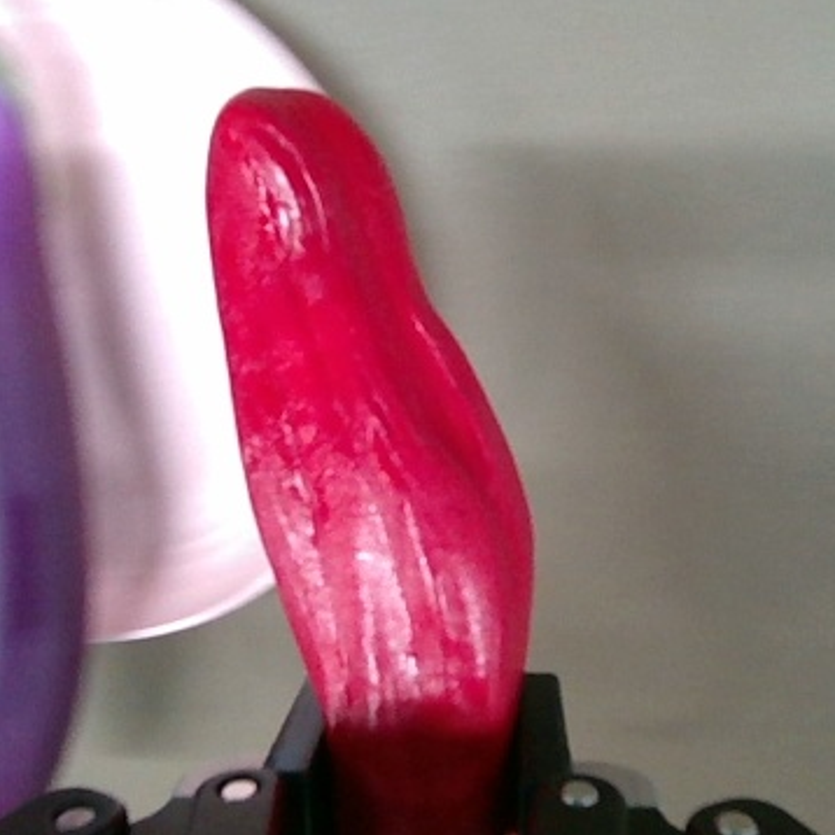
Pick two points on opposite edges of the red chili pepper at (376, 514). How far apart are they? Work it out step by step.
Physical span ≈ 3.5 cm
Opposite edges: (264, 538), (520, 485)
Span in pixels = √((520 − 264)² + (538 − 485)²) = 261 px
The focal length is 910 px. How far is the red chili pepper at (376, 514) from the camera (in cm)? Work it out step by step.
Depth = focal length × physical span ÷ span in pixels = 910 × 3.5 ÷ 261 = 12.2 cm
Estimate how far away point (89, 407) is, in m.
0.274
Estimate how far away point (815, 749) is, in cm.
29.5
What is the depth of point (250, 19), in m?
0.230
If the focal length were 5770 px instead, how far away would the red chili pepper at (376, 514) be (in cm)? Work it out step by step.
Depth = focal length × physical span ÷ span in pixels = 5770 × 3.5 ÷ 261 = 77.4 cm
